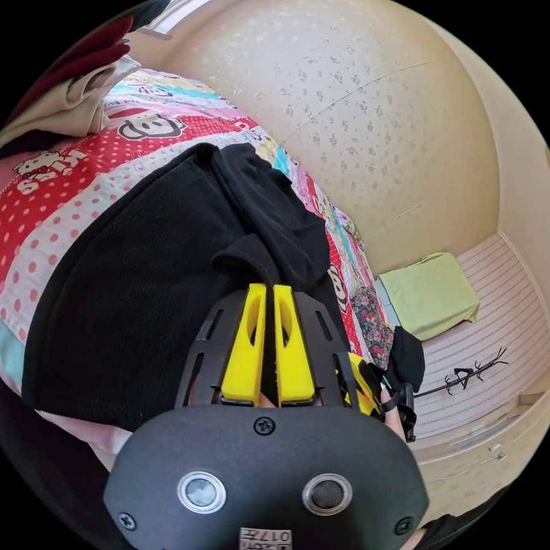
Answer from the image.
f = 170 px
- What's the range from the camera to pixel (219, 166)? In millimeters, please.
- Roughly 278 millimeters from the viewpoint.
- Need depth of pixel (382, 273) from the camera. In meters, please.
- Its depth is about 2.092 meters.
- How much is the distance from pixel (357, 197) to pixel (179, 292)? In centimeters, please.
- Estimated: 172.3 centimeters.
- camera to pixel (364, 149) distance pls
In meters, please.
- Pixel (364, 149) sits about 1.139 meters away.
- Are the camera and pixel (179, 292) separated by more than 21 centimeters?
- No.
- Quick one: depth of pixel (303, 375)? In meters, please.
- 0.066 meters, roughly.
